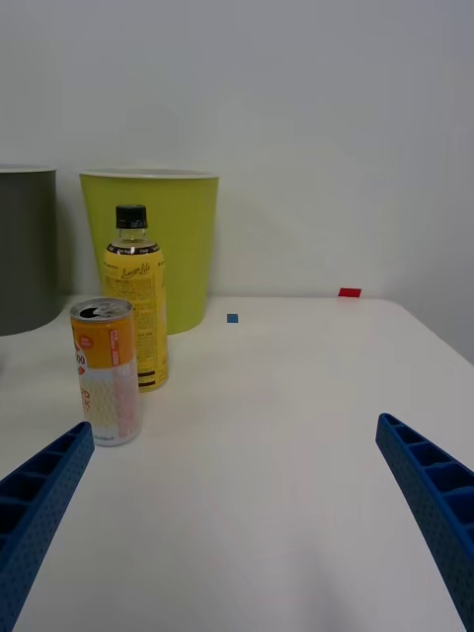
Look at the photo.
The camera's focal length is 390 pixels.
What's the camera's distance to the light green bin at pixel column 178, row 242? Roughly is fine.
about 53 centimetres
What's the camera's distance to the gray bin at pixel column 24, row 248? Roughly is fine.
about 53 centimetres
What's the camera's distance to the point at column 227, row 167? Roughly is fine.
about 65 centimetres
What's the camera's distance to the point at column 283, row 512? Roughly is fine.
about 31 centimetres
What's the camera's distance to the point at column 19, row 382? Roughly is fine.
about 45 centimetres
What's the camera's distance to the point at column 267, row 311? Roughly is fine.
about 69 centimetres
